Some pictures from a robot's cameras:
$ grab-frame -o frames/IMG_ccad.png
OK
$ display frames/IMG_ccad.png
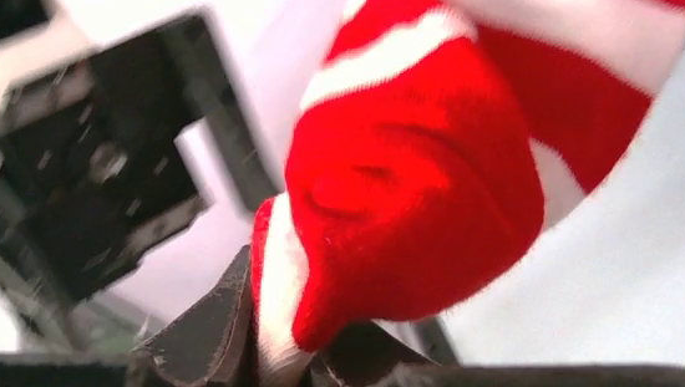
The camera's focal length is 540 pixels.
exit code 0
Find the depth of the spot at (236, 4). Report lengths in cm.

60.0 centimeters

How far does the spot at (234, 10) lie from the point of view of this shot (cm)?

60.4 centimeters

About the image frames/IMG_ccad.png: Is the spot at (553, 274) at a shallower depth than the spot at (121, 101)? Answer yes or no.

No

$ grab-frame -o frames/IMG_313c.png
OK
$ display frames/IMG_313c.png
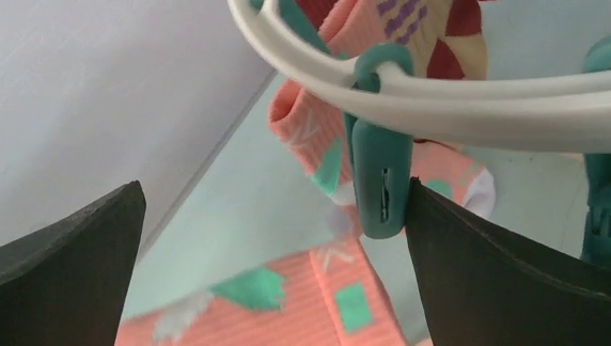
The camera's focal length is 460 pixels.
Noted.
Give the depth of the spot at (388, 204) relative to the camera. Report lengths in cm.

13.6 centimeters

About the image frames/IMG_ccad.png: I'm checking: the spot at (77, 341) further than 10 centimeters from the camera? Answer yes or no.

Yes

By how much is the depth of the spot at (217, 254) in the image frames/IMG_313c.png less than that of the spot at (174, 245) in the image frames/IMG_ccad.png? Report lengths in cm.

12.5 centimeters

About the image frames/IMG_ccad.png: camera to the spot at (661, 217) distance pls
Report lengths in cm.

52.9 centimeters

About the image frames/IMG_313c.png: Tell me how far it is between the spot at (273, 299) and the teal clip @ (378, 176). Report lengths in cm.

12.1 centimeters

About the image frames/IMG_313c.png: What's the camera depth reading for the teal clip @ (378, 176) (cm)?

12.8 centimeters

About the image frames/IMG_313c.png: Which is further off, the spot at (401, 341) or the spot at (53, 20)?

The spot at (53, 20)

